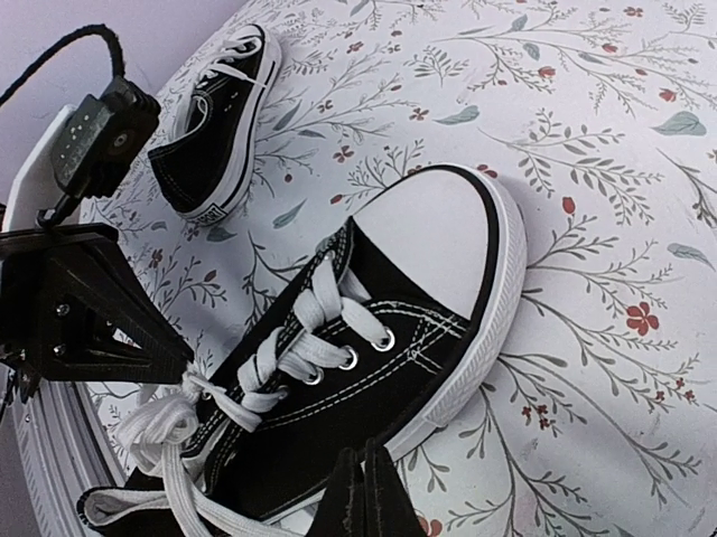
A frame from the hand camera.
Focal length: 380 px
By my estimate, the point at (202, 139) is 24.4 cm from the camera.
In this image, the depth of the point at (235, 206) is roughly 26.5 cm.
The distance from the camera to the point at (350, 317) is 13.7 cm.
Between the point at (519, 36) and the point at (175, 407), the one closer to the camera is the point at (175, 407).
The point at (141, 514) sits 13.1 cm from the camera.
The distance from the camera to the point at (120, 145) is 14.1 cm.
